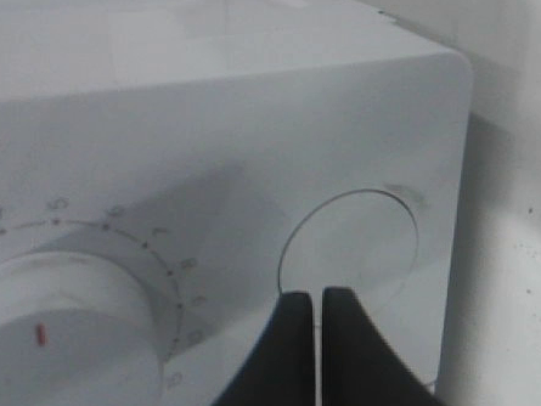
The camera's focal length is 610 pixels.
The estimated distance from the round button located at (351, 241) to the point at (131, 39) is 6 cm.
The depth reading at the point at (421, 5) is 17 cm.
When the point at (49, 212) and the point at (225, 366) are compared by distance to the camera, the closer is the point at (49, 212).
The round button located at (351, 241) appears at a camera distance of 13 cm.
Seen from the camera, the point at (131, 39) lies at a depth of 13 cm.
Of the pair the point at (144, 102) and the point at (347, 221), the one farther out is the point at (347, 221).
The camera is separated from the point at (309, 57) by 12 cm.
